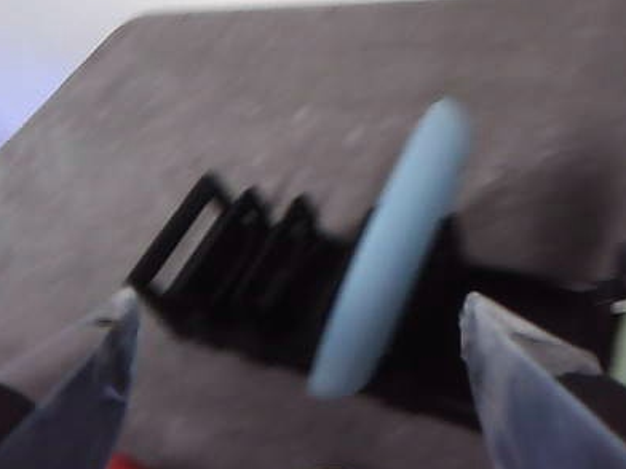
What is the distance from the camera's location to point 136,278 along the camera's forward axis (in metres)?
0.541

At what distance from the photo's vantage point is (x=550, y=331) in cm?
47.6

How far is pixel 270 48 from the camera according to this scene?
837 mm

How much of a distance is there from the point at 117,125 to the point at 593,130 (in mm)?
536

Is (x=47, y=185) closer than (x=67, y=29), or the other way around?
(x=47, y=185)

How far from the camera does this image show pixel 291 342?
0.536 metres

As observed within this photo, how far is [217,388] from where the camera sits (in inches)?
21.59

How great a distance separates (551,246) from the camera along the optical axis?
1.706 feet

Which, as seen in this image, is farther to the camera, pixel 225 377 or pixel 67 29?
pixel 67 29

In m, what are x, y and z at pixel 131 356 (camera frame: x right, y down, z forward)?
(-0.032, 0.021, 0.128)

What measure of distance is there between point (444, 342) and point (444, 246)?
68 mm

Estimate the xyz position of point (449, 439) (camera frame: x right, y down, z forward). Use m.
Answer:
(0.084, 0.126, 0.460)

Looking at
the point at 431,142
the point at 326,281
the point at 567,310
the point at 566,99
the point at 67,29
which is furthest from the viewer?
the point at 67,29

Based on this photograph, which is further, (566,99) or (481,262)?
(566,99)

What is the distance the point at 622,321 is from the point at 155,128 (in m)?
0.548

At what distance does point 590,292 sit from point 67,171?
0.591 m

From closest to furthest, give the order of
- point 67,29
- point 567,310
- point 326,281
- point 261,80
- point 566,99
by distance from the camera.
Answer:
point 567,310
point 326,281
point 566,99
point 261,80
point 67,29

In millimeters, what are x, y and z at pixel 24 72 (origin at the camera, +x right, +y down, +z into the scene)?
(-549, -309, 1349)

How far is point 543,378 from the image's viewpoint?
0.334ft

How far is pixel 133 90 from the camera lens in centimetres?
89.4

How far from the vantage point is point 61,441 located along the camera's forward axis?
9.9 centimetres

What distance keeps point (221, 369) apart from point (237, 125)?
0.981 feet

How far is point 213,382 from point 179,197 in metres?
0.228
